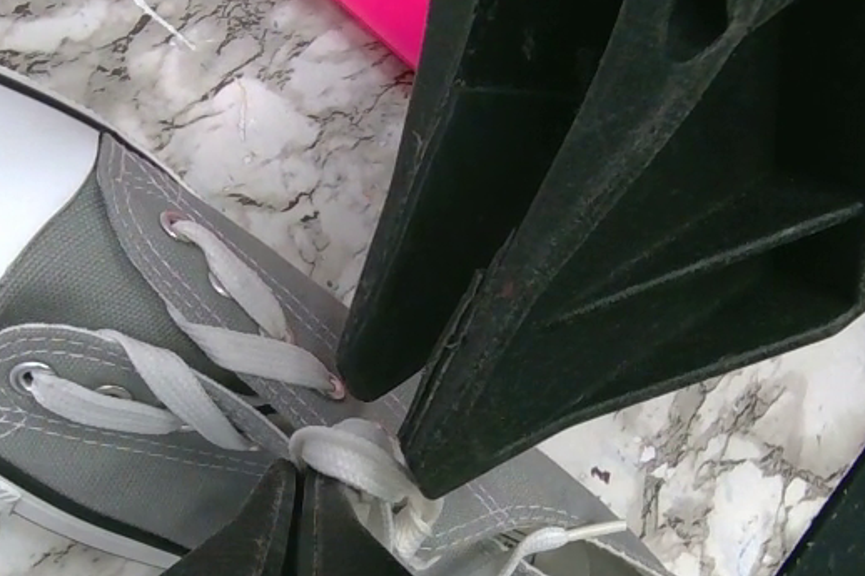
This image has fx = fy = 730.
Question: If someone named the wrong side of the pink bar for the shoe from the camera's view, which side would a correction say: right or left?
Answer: Left.

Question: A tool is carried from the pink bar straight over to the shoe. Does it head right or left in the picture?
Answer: Left.

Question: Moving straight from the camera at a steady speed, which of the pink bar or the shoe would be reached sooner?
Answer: The shoe.

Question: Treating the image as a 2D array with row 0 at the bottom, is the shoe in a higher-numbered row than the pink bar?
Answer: No.

